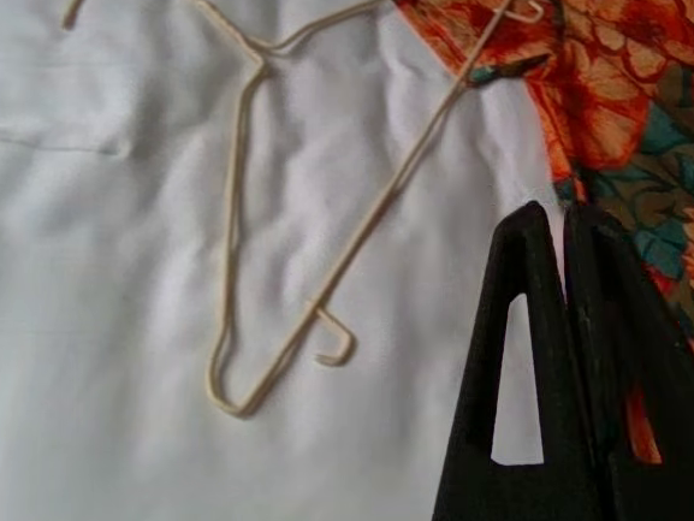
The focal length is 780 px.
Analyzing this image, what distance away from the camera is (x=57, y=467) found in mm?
341

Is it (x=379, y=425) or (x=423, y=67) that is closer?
(x=379, y=425)

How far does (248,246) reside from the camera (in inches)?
16.28

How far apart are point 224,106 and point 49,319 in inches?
6.11

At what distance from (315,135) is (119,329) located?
0.159 meters

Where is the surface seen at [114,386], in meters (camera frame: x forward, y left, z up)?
(0.362, 0.099, -0.056)

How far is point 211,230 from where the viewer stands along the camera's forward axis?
0.414m

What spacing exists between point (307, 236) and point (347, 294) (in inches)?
1.56

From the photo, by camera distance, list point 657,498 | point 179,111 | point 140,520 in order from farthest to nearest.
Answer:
point 179,111, point 140,520, point 657,498

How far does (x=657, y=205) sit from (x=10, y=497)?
0.373 metres

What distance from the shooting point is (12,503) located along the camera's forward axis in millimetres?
331

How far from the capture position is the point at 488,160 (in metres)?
0.476

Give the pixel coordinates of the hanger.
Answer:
(389, 181)

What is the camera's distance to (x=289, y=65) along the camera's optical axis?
1.599 feet

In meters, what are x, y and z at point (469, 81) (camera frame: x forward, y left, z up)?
(0.508, -0.082, 0.118)

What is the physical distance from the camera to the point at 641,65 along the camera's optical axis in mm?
540

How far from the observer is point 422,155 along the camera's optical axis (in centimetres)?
46.8

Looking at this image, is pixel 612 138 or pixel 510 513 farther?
pixel 612 138
